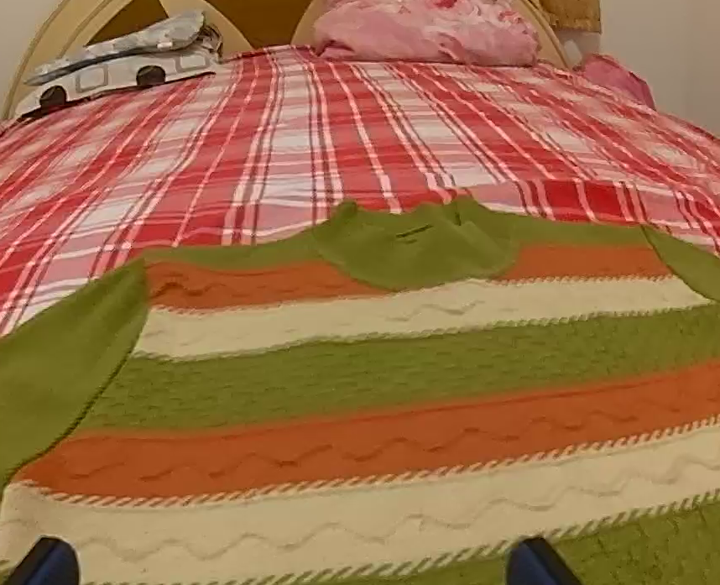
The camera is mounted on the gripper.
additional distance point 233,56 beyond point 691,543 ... 129.5 centimeters
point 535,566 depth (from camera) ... 9.3 centimeters
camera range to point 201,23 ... 128.9 centimeters
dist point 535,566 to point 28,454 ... 20.1 centimeters
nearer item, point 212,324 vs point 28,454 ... point 28,454
